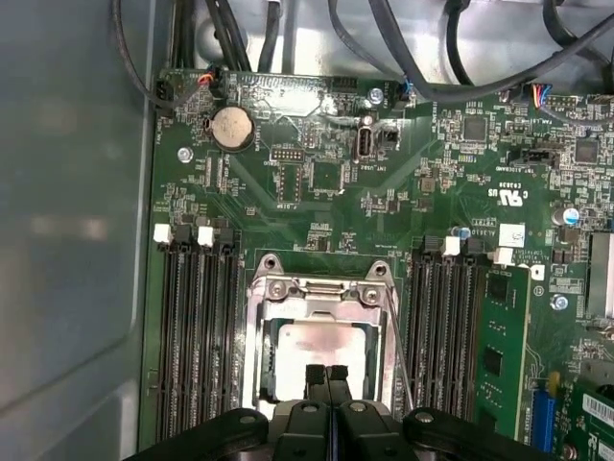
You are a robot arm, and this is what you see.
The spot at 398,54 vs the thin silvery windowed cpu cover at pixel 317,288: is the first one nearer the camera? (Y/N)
Y
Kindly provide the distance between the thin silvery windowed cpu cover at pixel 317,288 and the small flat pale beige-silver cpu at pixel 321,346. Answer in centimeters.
The distance is about 2.8 centimeters.
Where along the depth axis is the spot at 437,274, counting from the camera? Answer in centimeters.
Around 19.0 centimeters.
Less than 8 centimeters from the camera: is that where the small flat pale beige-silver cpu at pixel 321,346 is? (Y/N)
N
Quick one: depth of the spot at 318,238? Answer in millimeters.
193 millimeters from the camera.
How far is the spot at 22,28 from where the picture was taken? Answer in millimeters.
104 millimeters.
